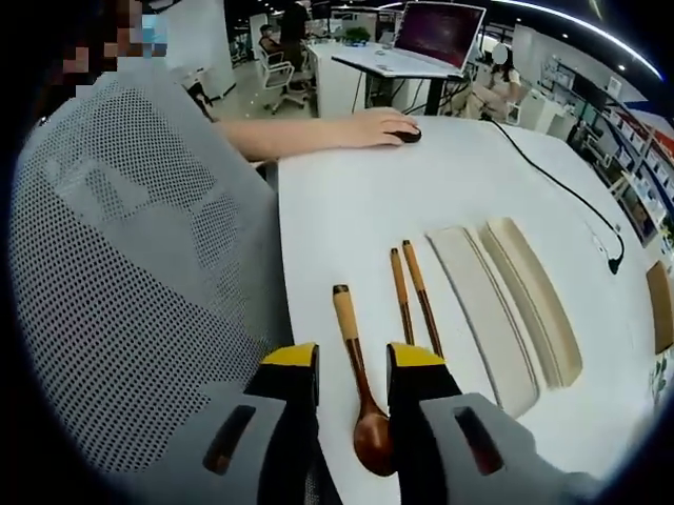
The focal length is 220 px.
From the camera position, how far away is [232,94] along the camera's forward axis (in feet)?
10.744

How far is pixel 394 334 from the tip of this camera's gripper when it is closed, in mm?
73

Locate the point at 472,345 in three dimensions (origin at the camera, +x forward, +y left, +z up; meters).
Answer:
(0.176, -0.120, -0.098)

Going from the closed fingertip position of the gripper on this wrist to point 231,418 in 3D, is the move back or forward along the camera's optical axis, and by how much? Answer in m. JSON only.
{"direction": "back", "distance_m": 0.081}

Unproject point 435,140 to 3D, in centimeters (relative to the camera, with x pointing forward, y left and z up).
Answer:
(39.3, -17.7, 21.3)

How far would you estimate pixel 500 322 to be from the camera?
186 millimetres

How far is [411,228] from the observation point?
0.259 metres

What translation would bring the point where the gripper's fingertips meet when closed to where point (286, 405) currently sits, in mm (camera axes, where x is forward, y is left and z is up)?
(-68, 32, 0)

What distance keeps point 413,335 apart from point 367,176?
0.750 feet

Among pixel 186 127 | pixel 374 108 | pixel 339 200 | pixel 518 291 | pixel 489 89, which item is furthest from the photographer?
pixel 489 89

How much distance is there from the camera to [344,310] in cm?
20.1

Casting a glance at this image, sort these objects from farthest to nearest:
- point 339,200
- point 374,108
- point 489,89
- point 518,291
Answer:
1. point 489,89
2. point 374,108
3. point 339,200
4. point 518,291

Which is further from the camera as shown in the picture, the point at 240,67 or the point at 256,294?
the point at 240,67

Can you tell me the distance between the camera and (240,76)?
155.36 inches

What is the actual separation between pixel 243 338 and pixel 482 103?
2.455 m

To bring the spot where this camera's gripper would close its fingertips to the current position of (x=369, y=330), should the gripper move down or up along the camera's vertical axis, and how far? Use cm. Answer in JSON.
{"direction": "down", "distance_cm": 2.3}

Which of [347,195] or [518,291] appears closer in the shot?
[518,291]

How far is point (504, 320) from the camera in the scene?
0.187 meters

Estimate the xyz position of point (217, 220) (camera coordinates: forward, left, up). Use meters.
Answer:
(0.193, 0.130, 0.024)

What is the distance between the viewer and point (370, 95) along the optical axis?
2.059m

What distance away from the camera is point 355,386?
0.531 feet

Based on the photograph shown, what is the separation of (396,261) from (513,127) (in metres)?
0.707

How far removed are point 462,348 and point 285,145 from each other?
38.1cm

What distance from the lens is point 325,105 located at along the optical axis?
5.828 feet

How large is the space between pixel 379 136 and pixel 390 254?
221 mm

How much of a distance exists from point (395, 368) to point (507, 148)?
571 millimetres

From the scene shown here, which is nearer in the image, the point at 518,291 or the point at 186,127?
the point at 186,127
